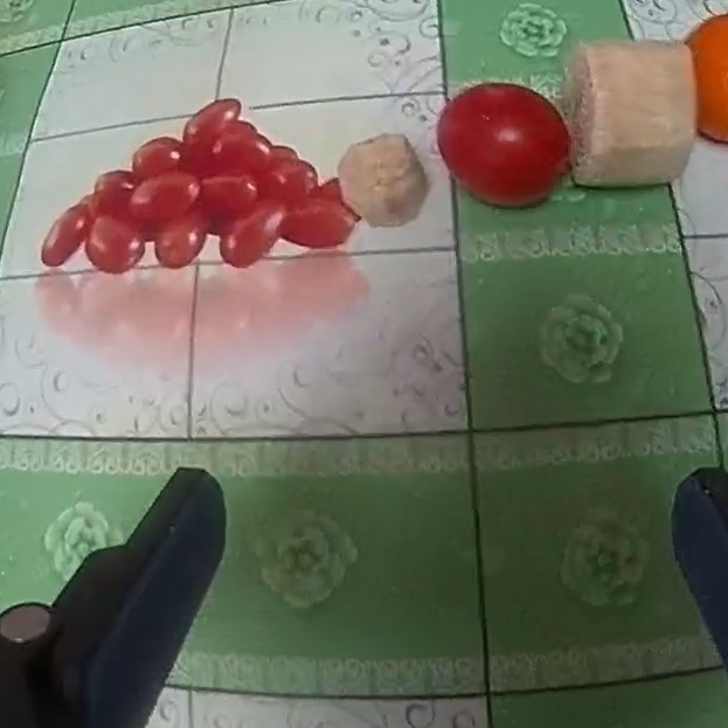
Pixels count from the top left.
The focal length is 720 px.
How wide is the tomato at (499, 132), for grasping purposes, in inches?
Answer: About 1.2 inches.
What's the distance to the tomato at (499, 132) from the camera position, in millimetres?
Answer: Close to 162 millimetres.
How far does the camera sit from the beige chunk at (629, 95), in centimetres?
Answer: Maybe 15.7 centimetres.
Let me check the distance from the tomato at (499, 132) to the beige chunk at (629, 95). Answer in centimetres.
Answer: Close to 3.1 centimetres.
